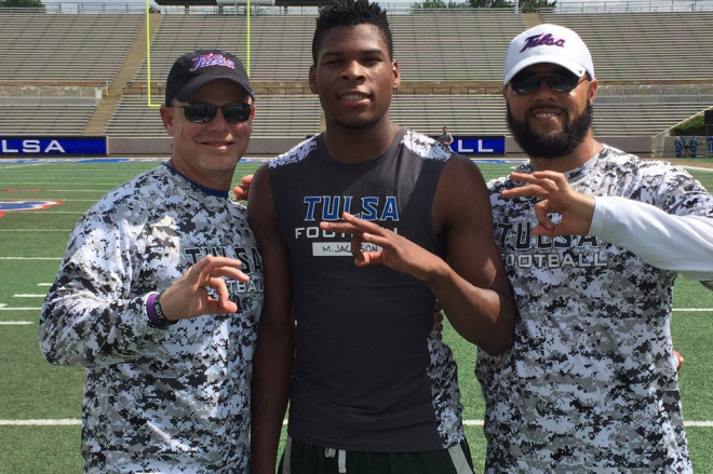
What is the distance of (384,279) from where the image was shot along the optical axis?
222 cm

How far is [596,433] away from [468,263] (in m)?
0.57

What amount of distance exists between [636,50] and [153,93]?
23315 millimetres

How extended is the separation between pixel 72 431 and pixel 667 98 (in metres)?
35.1

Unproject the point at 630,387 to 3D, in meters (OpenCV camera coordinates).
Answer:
(0.74, 0.40, 2.17)

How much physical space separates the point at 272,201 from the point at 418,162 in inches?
17.3

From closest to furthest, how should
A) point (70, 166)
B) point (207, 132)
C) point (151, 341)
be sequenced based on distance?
point (151, 341) < point (207, 132) < point (70, 166)

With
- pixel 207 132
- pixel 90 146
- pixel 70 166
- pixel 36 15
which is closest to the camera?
pixel 207 132

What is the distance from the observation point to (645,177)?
2186 millimetres

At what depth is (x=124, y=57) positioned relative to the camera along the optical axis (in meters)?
39.8

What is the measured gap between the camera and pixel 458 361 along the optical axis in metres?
5.33

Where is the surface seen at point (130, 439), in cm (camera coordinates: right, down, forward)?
(-58, 52, 208)

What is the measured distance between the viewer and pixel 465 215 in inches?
86.4

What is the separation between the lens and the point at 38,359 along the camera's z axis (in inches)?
213

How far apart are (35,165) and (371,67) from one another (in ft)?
75.4

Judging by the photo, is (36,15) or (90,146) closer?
(90,146)

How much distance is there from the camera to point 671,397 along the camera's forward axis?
219 cm

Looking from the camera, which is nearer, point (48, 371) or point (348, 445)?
point (348, 445)

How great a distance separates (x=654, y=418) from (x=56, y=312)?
1.56 meters

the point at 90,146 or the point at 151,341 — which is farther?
the point at 90,146

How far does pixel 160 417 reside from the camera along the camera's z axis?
2098 millimetres

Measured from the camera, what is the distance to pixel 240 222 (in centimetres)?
235

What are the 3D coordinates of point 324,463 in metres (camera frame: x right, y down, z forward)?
(-0.09, 0.63, 2.23)
